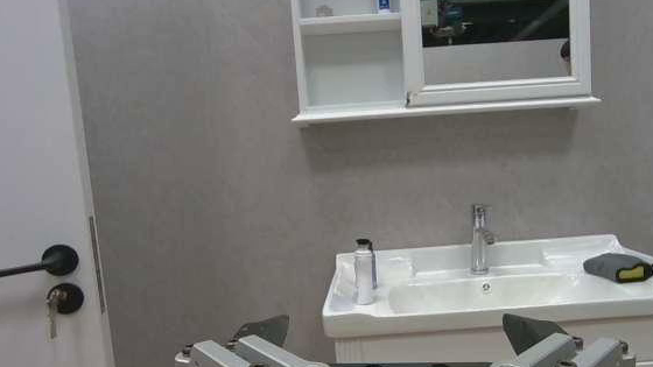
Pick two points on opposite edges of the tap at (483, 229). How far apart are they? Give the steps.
Physical size ≈ 19.0 cm
Edges: (482, 274), (484, 205)
Size in the image = sqrt((484 - 482)^2 + (274 - 205)^2) = 69 px
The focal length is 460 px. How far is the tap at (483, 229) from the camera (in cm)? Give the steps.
Depth = focal length * physical size / size in the image = 460 * 19.0 / 69 = 126.7 cm
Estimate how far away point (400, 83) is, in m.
1.253
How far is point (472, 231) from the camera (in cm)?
124.2
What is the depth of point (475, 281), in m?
1.211
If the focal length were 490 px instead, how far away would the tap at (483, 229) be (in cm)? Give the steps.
Depth = focal length * physical size / size in the image = 490 * 19.0 / 69 = 134.9 cm
